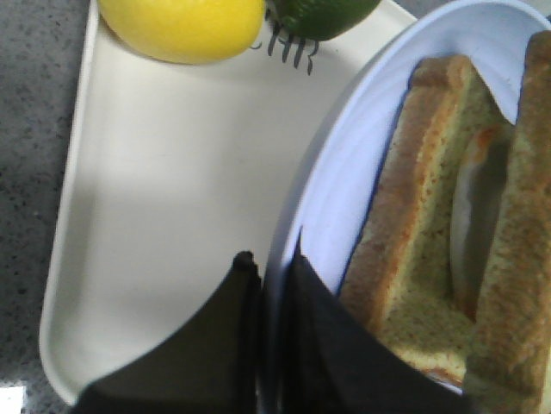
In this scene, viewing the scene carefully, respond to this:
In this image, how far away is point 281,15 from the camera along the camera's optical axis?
24.4 centimetres

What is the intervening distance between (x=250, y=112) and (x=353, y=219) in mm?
115

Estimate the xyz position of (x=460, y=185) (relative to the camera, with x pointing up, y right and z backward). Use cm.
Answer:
(0.1, 6.9, -15.9)

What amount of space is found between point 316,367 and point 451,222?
0.362 ft

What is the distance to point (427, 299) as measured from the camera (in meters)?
0.152

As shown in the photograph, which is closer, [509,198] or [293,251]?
[293,251]

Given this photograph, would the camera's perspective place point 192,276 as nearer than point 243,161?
Yes

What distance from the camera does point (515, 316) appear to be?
0.119 meters

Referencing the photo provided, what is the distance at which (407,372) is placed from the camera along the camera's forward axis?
6.5cm

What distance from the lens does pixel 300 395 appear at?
0.072m

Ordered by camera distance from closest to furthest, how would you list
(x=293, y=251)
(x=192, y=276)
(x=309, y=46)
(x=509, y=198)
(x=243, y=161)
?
1. (x=293, y=251)
2. (x=509, y=198)
3. (x=192, y=276)
4. (x=243, y=161)
5. (x=309, y=46)

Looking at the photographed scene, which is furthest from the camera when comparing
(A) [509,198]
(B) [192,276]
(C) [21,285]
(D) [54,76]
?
(B) [192,276]

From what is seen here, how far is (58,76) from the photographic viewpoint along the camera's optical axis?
7.13 inches

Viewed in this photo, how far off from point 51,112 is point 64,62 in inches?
0.93

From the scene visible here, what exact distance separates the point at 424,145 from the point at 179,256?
0.401 ft

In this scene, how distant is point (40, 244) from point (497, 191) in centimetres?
17.3

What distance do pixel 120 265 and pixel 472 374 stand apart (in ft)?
0.458

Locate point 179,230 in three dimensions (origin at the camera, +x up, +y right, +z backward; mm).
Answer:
(-21, -47, -206)

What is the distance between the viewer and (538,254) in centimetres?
12.1

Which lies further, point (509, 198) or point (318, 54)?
point (318, 54)

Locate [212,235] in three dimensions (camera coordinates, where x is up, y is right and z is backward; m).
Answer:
(-0.024, -0.033, -0.217)

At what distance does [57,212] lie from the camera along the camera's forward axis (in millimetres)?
172

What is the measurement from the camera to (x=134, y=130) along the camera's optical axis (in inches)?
7.77
